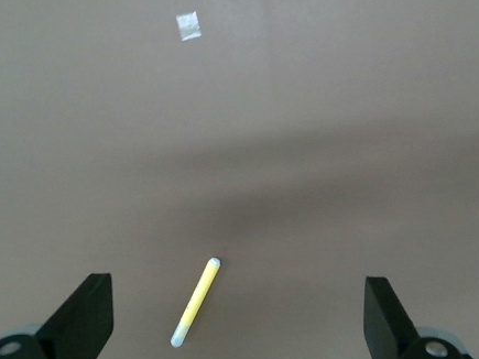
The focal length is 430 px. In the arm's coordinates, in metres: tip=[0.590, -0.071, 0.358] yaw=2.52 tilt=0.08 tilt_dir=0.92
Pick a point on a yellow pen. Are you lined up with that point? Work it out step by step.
Yellow pen: at (213, 267)
Spot straight below the gripper: (259, 123)
Gap right in the picture ≈ -0.064 m
Gap up in the picture ≈ -0.184 m
Picture right, in the arm's axes = (cos(yaw), sin(yaw)) = (cos(2.52), sin(2.52)) = (-0.813, 0.582)
Picture up, in the arm's axes = (-sin(yaw), cos(yaw)) = (-0.582, -0.813)
Move = gap right × picture right + gap up × picture up = -0.064 × (-0.813, 0.582) + (-0.184) × (-0.582, -0.813) = (0.159, 0.112) m
New position = tip + move = (0.590, -0.071) + (0.159, 0.112) = (0.749, 0.041) m
Distance to move = √(0.159² + 0.112²) = 0.194 m
Lined up (within 0.02 m)? 0.194 ≥ 0.02, so no
